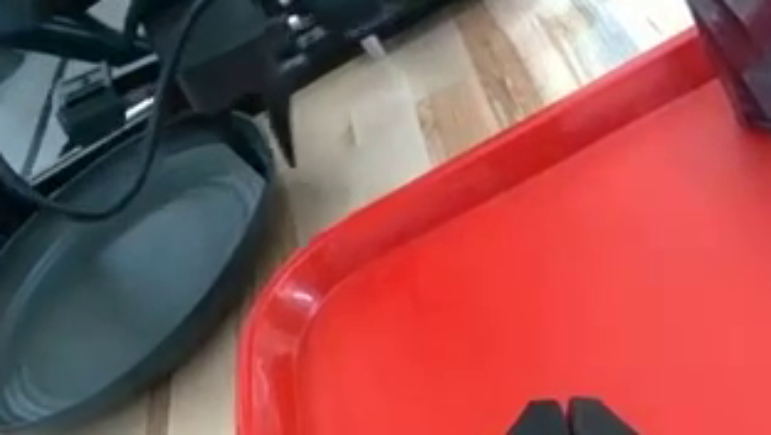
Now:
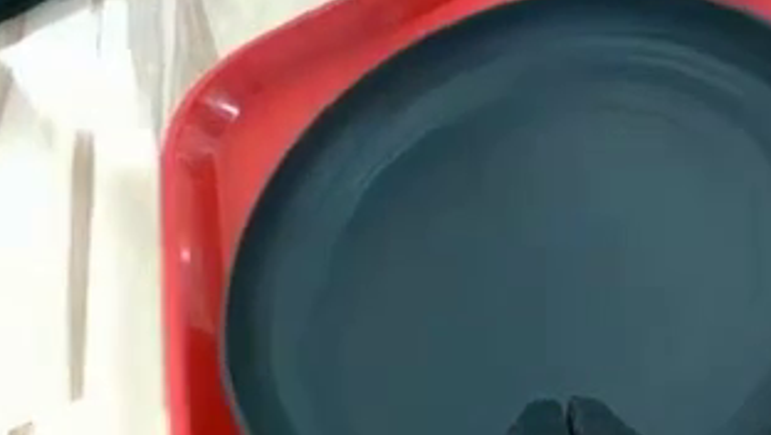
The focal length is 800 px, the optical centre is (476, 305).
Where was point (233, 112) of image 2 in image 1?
[311, 302]
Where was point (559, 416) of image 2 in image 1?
on the gripper
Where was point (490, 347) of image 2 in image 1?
out of view
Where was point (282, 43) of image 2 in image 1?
[361, 227]
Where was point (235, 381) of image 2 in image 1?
out of view
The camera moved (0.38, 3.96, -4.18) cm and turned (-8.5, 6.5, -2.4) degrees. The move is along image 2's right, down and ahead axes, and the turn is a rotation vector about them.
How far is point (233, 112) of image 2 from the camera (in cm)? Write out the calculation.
Same point in image 1: (311, 302)
Lens distortion: small
Without the rotation = (311, 302) rotated by (8.5, -6.5, 2.4) degrees = (214, 171)
Disparity in y = 171 - 112 = 59 px
Pixels from centre = 171 - 305 = -134 px
Depth = (focal length * move down - pixels from centre * move ahead) / disparity = (800 * 3.96 - (-134) * (-4.18)) / 59 = (3168 - 560.12) / 59 = 2607.88 / 59 = 44.2 cm
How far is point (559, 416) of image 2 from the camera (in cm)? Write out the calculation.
Same point in image 1: it moves with the camera, so can't triangulate
Estimated depth ~ 9.8 cm
